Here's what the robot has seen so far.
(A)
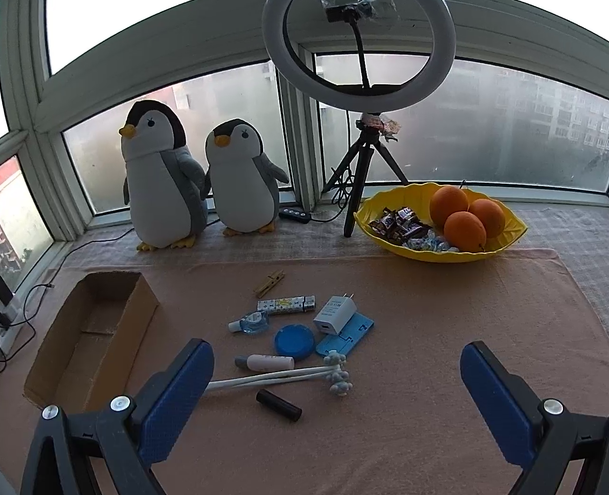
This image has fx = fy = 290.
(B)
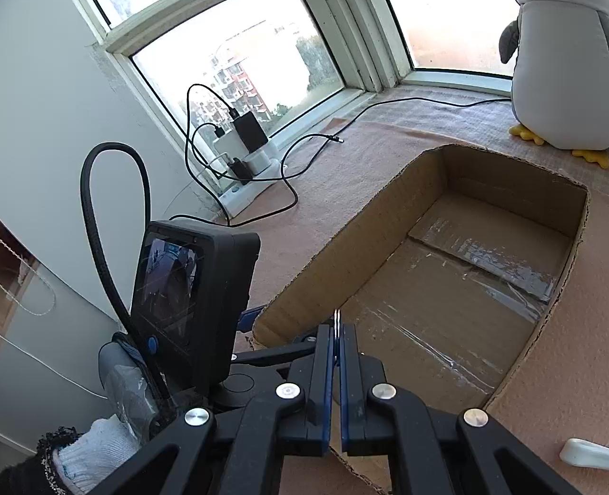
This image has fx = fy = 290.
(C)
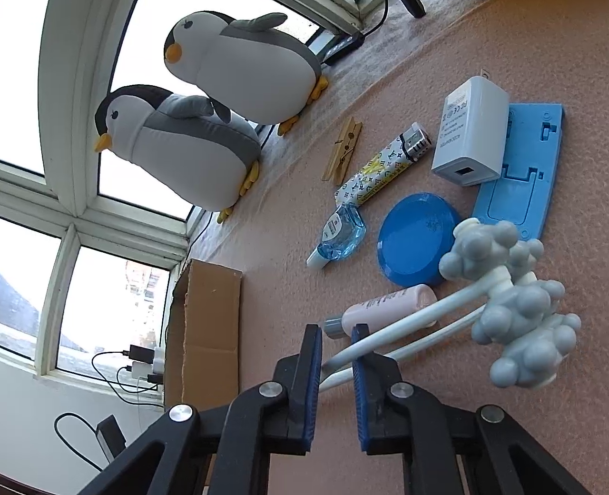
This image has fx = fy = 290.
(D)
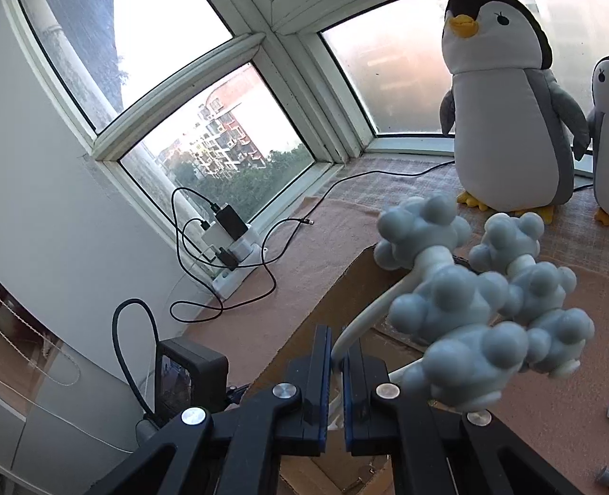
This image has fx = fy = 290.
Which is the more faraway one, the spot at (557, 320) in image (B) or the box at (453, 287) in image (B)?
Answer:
The box at (453, 287) in image (B).
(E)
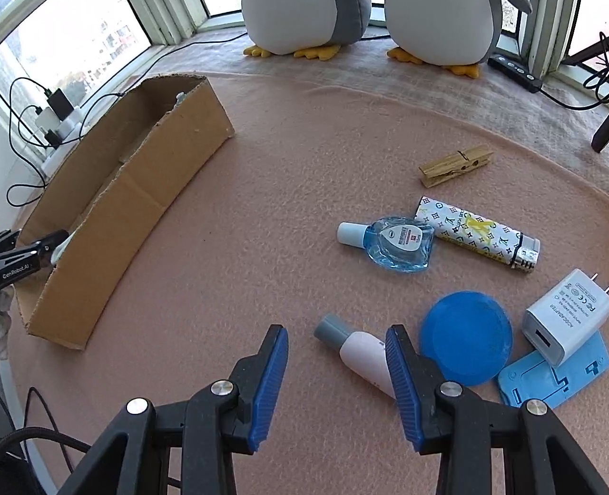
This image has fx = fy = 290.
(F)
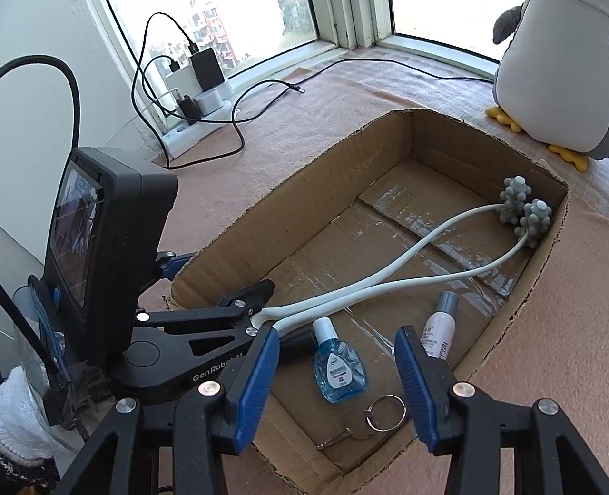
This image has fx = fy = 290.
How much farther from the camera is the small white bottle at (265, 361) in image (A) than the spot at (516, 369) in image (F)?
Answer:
17.4 centimeters.
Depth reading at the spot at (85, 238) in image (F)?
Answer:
Approx. 8.9 centimeters.
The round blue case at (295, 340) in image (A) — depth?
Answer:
Approx. 35.0 centimeters.
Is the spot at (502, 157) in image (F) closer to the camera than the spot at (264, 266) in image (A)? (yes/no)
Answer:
Yes.
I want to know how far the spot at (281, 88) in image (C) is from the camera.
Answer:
Approx. 31.8 centimeters.
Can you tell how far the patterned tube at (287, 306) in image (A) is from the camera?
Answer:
Approx. 39.9 centimeters.
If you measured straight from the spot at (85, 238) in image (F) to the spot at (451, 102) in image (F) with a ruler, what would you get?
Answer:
Approx. 42.4 centimeters.
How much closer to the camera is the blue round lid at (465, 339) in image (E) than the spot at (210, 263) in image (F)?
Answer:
7.9 centimeters.
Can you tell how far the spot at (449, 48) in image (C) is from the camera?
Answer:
Approx. 16.2 centimeters.
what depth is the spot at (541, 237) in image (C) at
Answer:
Approx. 9.3 centimeters.
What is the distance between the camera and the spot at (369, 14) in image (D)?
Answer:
Approx. 39.5 centimeters.
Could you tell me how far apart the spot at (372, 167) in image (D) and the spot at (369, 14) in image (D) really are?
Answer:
Approx. 33.0 centimeters.
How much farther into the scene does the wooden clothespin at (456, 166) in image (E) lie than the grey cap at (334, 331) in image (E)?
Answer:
Approx. 2.8 centimeters.
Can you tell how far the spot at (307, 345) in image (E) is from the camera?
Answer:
Approx. 15.7 centimeters.
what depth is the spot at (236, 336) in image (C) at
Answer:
Approx. 31.3 centimeters.
